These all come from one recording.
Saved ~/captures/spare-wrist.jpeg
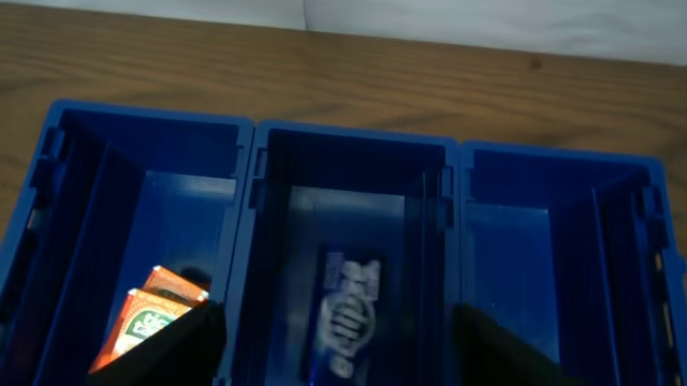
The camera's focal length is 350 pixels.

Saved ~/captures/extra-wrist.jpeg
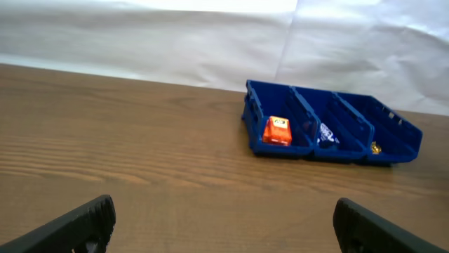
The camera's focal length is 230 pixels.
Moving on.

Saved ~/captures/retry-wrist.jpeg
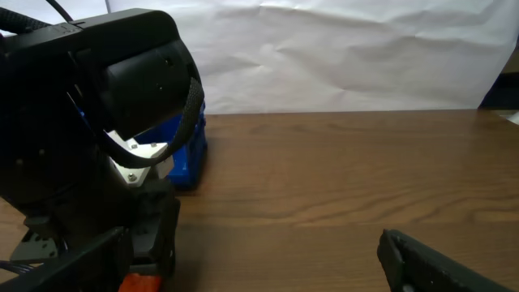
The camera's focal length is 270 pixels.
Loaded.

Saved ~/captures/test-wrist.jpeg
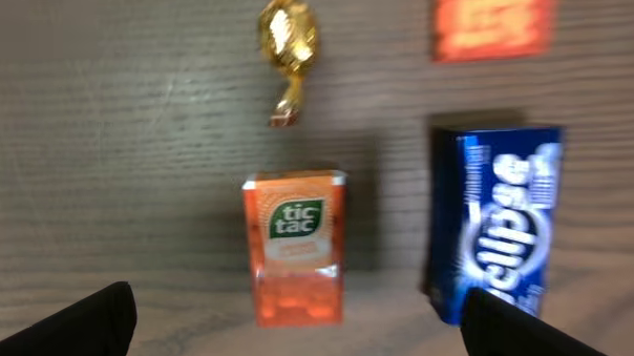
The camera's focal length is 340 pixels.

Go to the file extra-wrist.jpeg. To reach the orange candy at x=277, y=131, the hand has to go right.
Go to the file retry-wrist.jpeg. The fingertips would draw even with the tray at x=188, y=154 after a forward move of 24.1 cm.
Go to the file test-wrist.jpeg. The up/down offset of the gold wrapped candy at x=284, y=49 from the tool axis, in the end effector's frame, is 6.3 cm up.
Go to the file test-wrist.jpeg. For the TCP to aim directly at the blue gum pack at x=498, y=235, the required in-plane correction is 7.4 cm to the right and 0.1 cm up.
